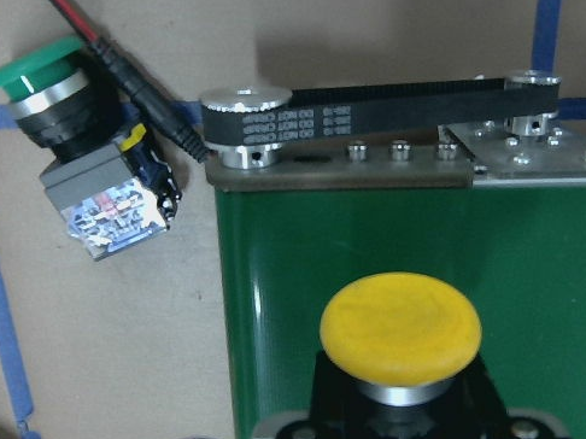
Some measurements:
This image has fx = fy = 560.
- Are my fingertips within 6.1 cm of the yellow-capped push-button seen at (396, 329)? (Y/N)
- Y
